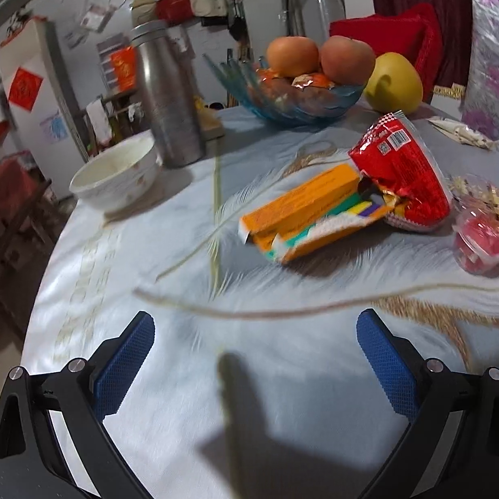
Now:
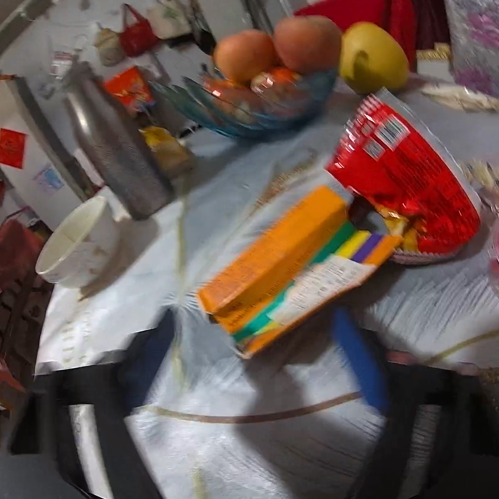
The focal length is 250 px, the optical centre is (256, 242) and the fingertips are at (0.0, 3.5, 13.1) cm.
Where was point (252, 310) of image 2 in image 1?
[284, 237]
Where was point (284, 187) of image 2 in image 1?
[308, 164]
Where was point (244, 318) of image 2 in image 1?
[277, 241]
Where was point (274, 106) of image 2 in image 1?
[307, 103]
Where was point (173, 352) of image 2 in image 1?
[213, 262]
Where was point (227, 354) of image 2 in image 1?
[259, 266]
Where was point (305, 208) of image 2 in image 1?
[332, 174]
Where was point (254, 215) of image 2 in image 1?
[285, 177]
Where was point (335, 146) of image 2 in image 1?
[357, 139]
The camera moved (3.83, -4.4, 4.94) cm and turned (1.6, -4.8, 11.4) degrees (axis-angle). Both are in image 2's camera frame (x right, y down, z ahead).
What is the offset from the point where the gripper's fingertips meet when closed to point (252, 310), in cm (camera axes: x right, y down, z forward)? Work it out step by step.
Match in image 1: (284, 237)
Lens distortion: small
With the camera's turn undone = (284, 237) rotated by (-1.6, 4.8, -11.4) degrees = (304, 236)
Shift in y = 236 - 310 = -74 px
Pixels from centre = 236 - 242 = -6 px
Depth = (focal length · move down - pixels from centre · move ahead) / shift = (250 · (-4.4) - (-6) · 4.94) / (-74) = (-1100 - (-29.64)) / (-74) = -1070.36 / (-74) = 14.5 cm
Right of the camera ≈ -0.2 cm
Down from the camera ≈ 4.1 cm
Offset = (right, down, depth) - fingertips = (-0.2, 4.1, 14.5) - (0.0, 3.5, 13.1) = (-0.2, 0.6, 1.4) cm
Would closing now pinch that exact spot? maybe
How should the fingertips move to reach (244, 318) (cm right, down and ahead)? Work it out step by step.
Match in image 1: (277, 241)
Lens distortion: small
With the camera's turn undone = (277, 241) rotated by (-1.6, 4.8, -11.4) degrees = (298, 242)
Shift in y = 242 - 318 = -76 px
Pixels from centre = 242 - 242 = 0 px
Depth = (focal length · move down - pixels from centre · move ahead) / shift = (250 · (-4.4) - 0 · 4.94) / (-76) = (-1100 - 0) / (-76) = -1100 / (-76) = 14.5 cm
Right of the camera ≈ -0.8 cm
Down from the camera ≈ 4.6 cm
Offset = (right, down, depth) - fingertips = (-0.8, 4.6, 14.5) - (0.0, 3.5, 13.1) = (-0.8, 1.1, 1.4) cm
Would closing now pinch that exact spot? maybe
